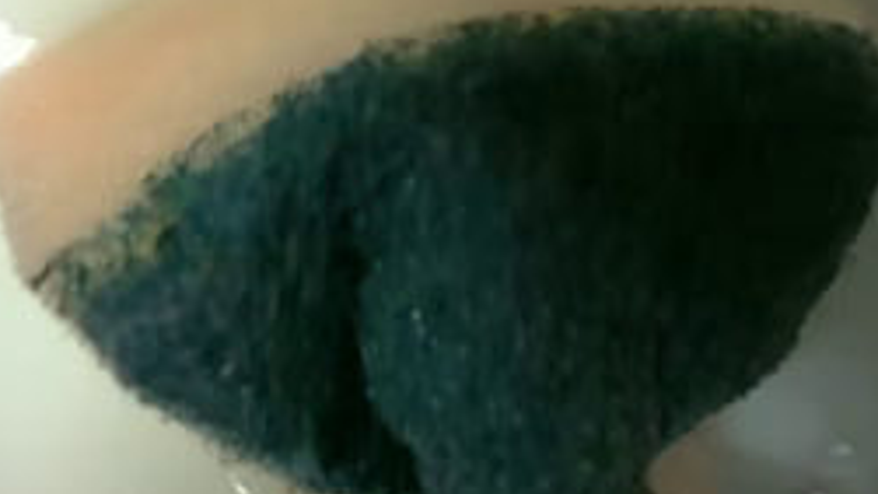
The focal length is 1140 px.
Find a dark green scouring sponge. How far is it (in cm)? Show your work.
Pixel: (473, 261)
Edges: (305, 488), (596, 9)
Span in pixels = √((596 - 305)² + (488 - 9)²) = 560 px
Physical span ≈ 4.0 cm
Depth = focal length × physical span / span in pixels = 1140 × 4.0 / 560 = 8.1 cm
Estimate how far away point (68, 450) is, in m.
0.093
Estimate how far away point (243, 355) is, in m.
0.079
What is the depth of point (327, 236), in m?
0.078
